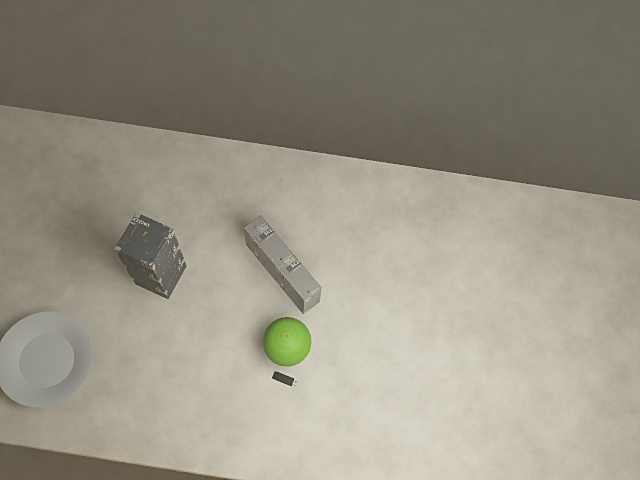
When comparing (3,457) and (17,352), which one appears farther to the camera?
(3,457)

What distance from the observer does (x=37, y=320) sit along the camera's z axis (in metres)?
1.350

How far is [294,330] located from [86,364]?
0.355 meters

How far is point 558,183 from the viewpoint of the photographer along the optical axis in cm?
218.0

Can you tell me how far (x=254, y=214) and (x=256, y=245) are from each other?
11.6 cm

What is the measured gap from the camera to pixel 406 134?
221.5 cm

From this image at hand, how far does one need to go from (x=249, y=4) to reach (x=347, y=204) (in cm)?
111.7

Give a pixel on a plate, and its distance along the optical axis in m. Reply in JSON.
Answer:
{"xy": [45, 359], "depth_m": 1.339}

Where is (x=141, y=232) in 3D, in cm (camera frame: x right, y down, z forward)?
(-27.8, -1.2, 123.4)

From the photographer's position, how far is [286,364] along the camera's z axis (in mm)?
1308

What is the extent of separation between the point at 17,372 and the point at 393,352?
635mm

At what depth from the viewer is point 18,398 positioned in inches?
51.23

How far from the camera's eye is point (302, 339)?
130.1 centimetres

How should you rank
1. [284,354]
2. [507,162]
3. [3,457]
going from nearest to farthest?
[284,354] → [3,457] → [507,162]

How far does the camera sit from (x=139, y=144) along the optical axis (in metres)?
1.491

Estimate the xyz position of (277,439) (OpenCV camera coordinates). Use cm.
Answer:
(-7.0, 33.0, 131.1)

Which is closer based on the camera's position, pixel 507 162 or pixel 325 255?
pixel 325 255

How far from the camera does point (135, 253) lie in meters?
1.222
